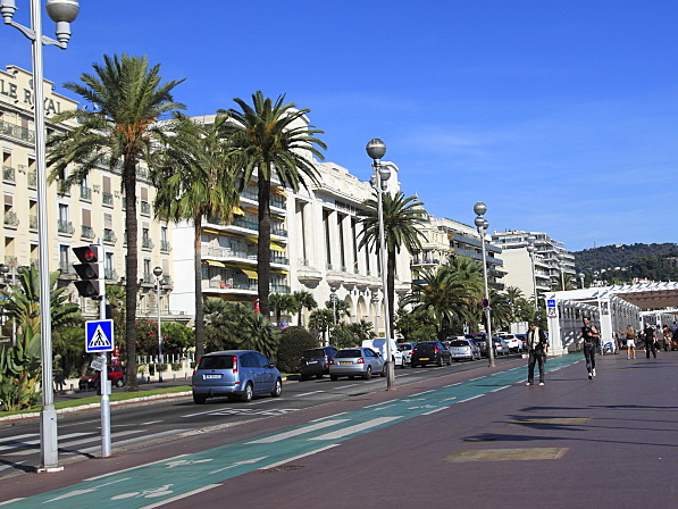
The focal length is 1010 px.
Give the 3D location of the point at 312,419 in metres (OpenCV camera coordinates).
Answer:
(-0.55, 3.58, 22.24)

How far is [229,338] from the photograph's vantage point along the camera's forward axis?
53948 millimetres

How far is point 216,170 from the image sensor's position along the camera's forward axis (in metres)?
46.1

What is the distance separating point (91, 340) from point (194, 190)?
95.4ft

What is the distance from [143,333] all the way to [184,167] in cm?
2126

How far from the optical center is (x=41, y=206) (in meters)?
16.1

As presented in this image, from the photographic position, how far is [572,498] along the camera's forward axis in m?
9.21

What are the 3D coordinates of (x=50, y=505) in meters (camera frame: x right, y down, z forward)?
(-3.24, 2.82, 11.86)

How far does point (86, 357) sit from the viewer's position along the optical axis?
176 feet

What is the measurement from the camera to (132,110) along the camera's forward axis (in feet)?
127

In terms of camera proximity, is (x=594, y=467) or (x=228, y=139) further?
(x=228, y=139)

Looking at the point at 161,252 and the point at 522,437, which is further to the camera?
the point at 161,252

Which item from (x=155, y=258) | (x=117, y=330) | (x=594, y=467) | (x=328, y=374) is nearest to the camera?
(x=594, y=467)

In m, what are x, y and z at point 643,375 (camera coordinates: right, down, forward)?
(9.36, 3.73, 30.74)

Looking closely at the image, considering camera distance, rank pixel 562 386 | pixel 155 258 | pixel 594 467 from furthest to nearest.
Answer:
pixel 155 258
pixel 562 386
pixel 594 467

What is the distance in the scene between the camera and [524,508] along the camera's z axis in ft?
29.2

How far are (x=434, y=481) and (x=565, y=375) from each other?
79.0ft

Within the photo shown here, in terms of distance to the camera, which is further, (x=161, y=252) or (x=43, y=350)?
(x=161, y=252)

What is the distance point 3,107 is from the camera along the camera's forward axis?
59474 mm

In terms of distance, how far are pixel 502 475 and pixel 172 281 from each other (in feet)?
214

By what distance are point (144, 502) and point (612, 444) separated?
5.93 meters

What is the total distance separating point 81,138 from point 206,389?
13732mm

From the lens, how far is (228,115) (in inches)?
1978
